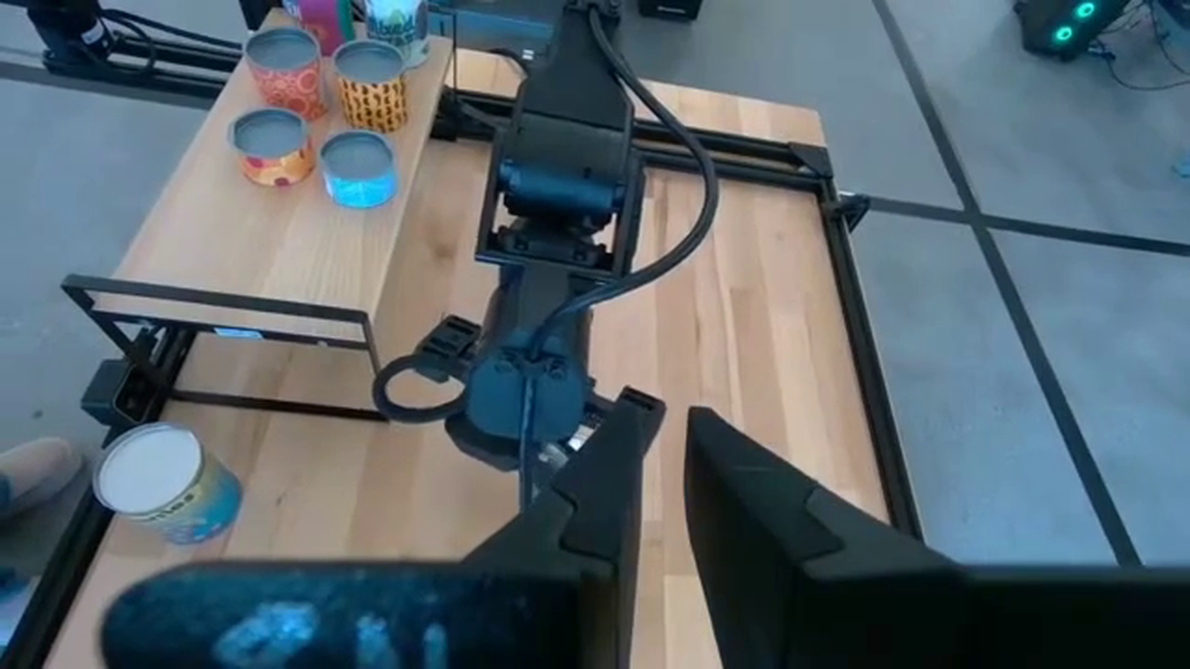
If this photo were rotated a full 360 degrees, would the white-topped can at pixel (168, 485) end up to the right or left of the blue-tinted can at pixel (357, 155)?
Answer: left
Suppose a bug flipped the camera feed horizontally. Would the blue-tinted can at pixel (357, 155) then show up to the left or right of the white-topped can at pixel (168, 485)?
Answer: left
If a level laser beam moves upward across the image from its bottom, which of the white-topped can at pixel (168, 485) or the orange can at pixel (270, 132) does it cross first?
Answer: the white-topped can
Sweeping upward from the bottom border of the picture, would the white-topped can at pixel (168, 485) be reached before the orange can at pixel (270, 132)?
Answer: yes
Sharing only one half of the picture, left or right, which half would mostly leave out the orange can at pixel (270, 132)?
Answer: right
